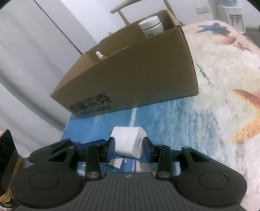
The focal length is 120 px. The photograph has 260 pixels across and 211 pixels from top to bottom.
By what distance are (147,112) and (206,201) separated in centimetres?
18.1

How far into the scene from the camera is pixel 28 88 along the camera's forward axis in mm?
717

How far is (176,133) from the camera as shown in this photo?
0.157 meters

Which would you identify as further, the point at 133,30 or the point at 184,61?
the point at 133,30

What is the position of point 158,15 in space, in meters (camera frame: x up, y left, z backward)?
(0.245, -0.078, -0.234)

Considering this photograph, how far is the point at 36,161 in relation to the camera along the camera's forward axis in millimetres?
122

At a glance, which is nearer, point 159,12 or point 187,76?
point 187,76

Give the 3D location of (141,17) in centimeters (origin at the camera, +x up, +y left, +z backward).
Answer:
(119.9, -17.1, -121.1)

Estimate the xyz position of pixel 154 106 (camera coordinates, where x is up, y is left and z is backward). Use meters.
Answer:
(0.007, -0.044, -0.209)

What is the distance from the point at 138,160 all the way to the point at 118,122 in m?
0.091

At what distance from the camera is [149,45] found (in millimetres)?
124

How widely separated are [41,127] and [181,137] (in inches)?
41.43

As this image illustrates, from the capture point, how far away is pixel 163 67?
14.6cm

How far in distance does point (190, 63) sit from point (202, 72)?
86 millimetres

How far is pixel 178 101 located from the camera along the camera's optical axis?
0.608ft

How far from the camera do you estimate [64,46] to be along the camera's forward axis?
3.503 ft

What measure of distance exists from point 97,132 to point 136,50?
183 mm

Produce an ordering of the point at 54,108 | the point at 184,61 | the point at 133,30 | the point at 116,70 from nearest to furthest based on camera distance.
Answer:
the point at 184,61 → the point at 116,70 → the point at 133,30 → the point at 54,108

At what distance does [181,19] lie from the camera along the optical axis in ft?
3.547

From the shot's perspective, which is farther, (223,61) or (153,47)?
(223,61)

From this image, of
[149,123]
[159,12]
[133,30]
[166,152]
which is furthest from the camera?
[133,30]

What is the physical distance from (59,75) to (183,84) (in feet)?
4.016

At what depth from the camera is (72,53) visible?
1159mm
